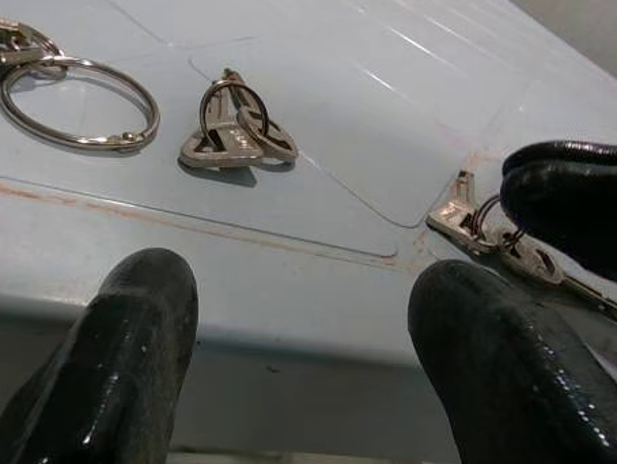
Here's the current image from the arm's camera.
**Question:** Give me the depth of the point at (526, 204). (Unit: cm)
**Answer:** 16.8 cm

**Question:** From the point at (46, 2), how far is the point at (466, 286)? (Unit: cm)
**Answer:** 18.0 cm

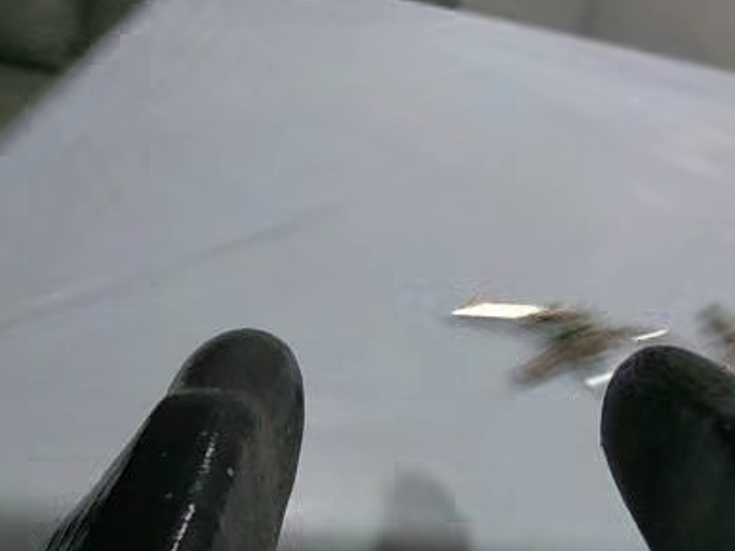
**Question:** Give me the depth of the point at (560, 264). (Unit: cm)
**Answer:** 29.4 cm

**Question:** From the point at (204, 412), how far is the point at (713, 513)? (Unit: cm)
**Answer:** 5.1 cm

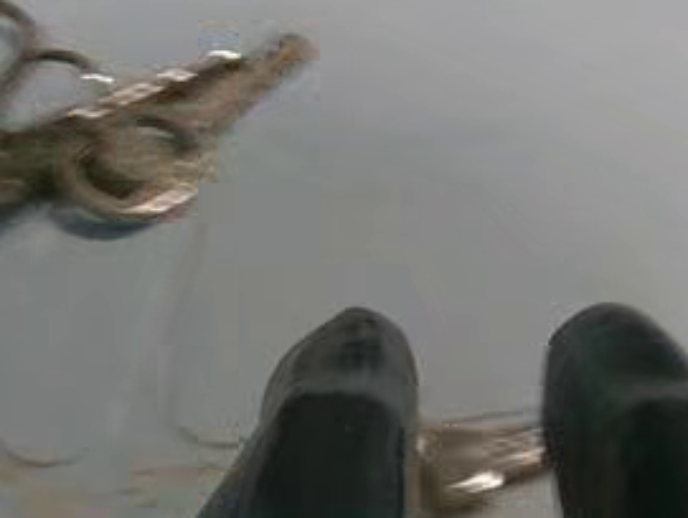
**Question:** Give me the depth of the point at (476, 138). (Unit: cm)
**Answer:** 16.3 cm

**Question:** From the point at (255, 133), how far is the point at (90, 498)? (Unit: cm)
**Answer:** 7.0 cm

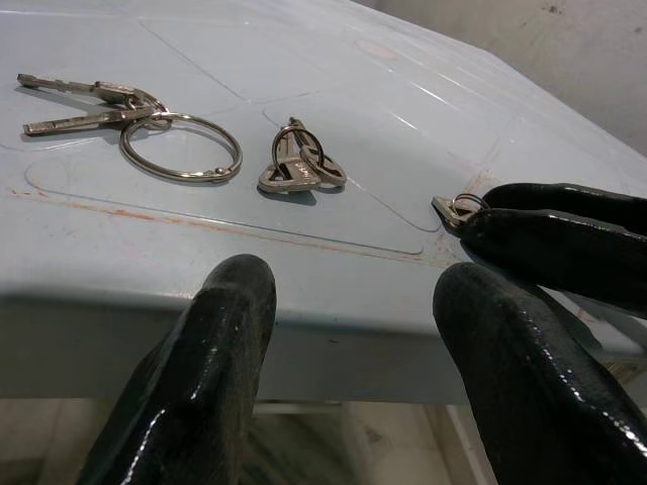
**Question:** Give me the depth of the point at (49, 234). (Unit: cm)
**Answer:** 10.1 cm

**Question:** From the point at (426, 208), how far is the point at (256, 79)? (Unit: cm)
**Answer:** 12.8 cm

